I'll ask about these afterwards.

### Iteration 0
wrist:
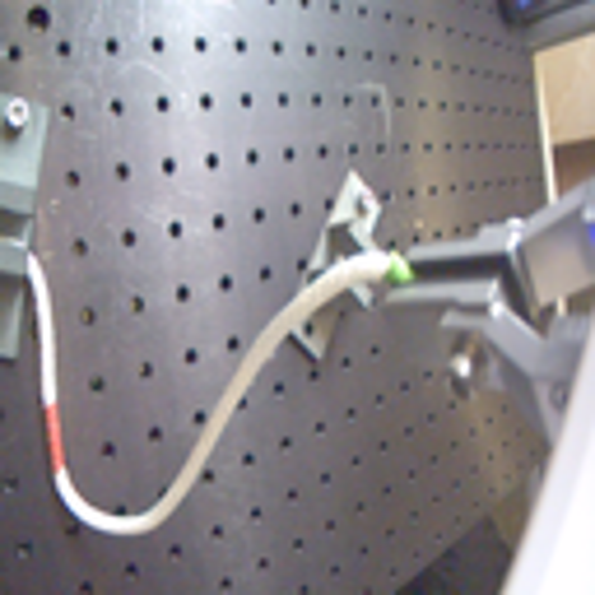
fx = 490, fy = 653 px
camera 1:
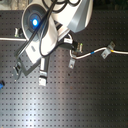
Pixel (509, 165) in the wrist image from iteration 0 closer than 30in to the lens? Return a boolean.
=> true

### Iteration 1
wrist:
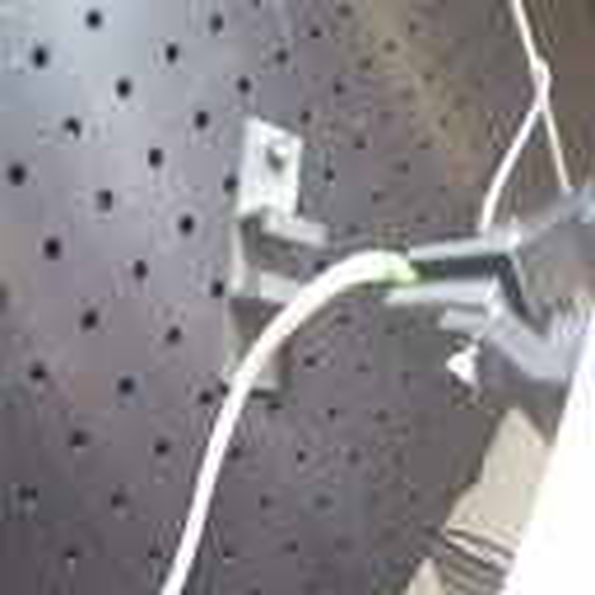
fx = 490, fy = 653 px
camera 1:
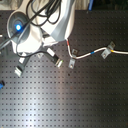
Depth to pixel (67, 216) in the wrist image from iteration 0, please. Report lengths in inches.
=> approx. 8.2in
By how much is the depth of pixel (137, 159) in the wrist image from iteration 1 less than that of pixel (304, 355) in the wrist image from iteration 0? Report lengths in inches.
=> 4.1in
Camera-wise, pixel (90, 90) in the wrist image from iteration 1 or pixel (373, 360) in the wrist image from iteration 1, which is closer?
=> pixel (90, 90) in the wrist image from iteration 1
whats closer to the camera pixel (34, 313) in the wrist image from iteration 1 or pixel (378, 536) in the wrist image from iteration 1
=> pixel (34, 313) in the wrist image from iteration 1
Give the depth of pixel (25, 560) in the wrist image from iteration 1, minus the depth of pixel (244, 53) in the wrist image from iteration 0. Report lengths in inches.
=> -4.3in
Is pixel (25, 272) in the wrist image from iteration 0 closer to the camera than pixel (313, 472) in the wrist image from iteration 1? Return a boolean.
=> true
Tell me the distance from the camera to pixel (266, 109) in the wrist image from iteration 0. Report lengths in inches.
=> approx. 10.7in
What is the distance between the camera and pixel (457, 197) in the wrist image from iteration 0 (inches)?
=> approx. 14.5in
